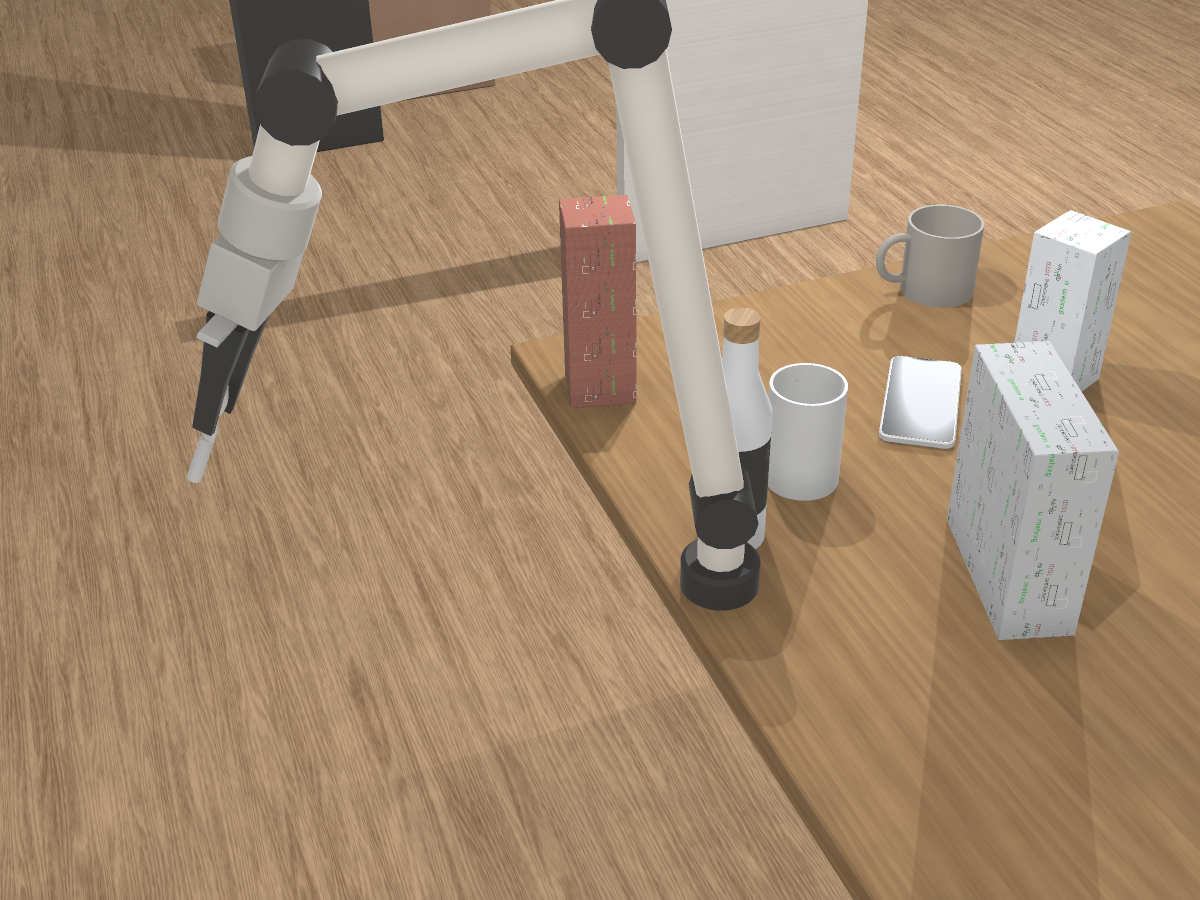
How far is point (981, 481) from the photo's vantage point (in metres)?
1.22

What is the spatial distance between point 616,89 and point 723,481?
342mm

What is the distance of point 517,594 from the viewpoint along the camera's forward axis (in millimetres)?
2228

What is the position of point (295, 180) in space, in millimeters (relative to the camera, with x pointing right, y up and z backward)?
(-209, 185, -986)

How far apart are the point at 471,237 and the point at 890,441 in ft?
6.27

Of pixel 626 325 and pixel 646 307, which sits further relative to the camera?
pixel 646 307

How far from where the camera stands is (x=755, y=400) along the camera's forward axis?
3.979 feet

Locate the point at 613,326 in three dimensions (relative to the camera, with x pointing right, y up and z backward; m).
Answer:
(0.014, 0.124, -1.439)

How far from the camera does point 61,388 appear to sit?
2.72 m

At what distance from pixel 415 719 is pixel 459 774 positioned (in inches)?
4.85

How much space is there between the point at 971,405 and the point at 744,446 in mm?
200

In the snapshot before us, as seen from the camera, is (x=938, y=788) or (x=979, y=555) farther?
(x=979, y=555)

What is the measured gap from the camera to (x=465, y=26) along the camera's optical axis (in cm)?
94.6

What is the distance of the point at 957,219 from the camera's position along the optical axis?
1.66 meters

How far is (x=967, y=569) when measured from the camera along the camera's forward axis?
1276 millimetres

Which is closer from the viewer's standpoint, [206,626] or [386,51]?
[386,51]

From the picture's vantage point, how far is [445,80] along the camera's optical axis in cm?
95.1
